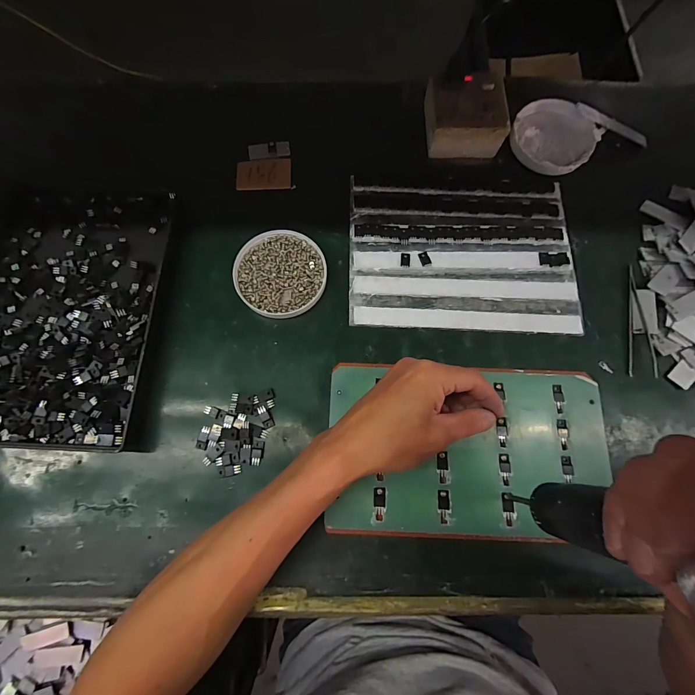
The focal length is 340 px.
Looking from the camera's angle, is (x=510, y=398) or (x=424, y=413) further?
(x=510, y=398)

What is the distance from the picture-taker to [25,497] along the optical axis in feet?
1.028

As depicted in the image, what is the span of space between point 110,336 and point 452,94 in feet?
1.539

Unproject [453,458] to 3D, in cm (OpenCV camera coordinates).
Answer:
(9.5, 10.0, 30.0)

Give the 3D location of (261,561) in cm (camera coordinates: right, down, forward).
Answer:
(-6.1, 15.2, 23.8)

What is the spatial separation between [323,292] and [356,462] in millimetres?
198

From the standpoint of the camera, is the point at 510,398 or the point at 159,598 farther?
the point at 510,398

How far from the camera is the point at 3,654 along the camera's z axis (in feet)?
1.434

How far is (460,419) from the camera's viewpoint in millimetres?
251

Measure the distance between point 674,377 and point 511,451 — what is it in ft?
0.666

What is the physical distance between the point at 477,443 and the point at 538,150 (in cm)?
37.5

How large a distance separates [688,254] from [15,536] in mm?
733

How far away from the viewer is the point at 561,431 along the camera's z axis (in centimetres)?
30.7

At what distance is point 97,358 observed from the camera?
0.338 meters

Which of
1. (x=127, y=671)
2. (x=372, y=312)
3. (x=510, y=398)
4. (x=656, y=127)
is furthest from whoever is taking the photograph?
(x=656, y=127)

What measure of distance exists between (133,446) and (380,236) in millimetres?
328

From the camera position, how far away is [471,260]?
0.374 metres

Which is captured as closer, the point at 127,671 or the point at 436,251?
the point at 127,671

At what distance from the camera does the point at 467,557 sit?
0.983 ft

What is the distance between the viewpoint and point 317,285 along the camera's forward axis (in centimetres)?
36.4

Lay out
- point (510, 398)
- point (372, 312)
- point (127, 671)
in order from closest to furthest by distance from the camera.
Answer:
point (127, 671) → point (510, 398) → point (372, 312)

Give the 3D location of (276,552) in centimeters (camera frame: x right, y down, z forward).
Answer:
(-5.2, 15.0, 24.6)

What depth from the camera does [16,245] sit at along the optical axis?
37.1 centimetres
